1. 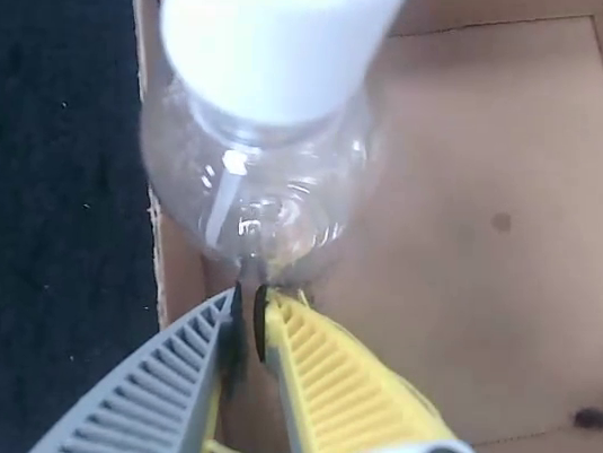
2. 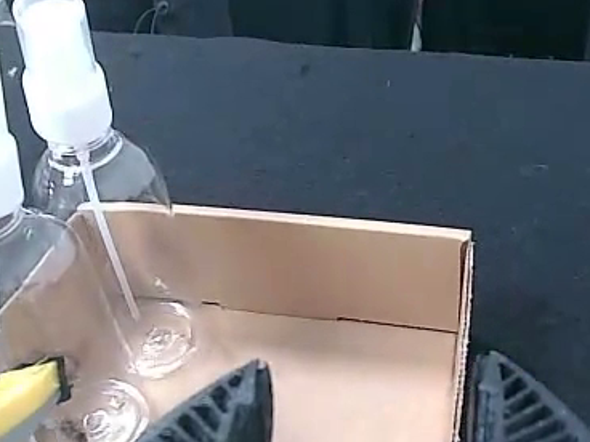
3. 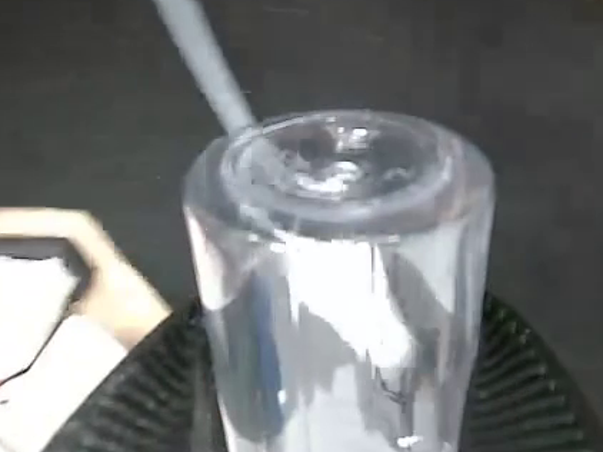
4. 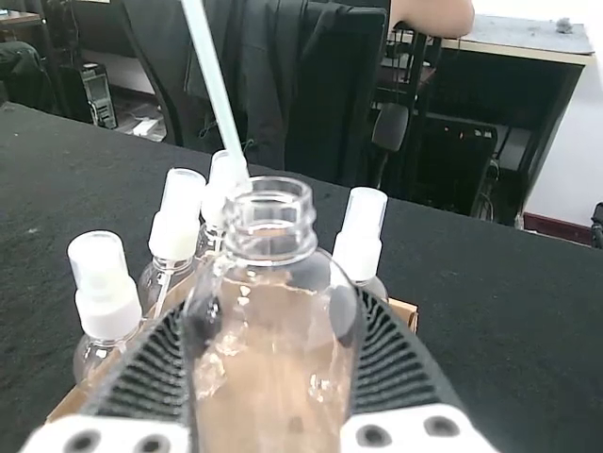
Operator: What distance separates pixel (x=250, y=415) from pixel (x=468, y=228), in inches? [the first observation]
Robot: 3.8
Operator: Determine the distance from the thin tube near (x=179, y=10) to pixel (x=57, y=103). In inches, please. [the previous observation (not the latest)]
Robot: 1.6
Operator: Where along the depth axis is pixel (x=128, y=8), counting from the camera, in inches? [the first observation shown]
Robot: 7.6
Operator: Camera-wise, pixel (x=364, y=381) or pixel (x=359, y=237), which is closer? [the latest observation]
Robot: pixel (x=364, y=381)
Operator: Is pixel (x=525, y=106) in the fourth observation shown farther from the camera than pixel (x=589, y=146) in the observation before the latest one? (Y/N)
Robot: Y
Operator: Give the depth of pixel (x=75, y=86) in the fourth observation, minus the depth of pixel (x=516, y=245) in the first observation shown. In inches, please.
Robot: 61.1
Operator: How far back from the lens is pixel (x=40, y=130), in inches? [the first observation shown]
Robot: 7.1
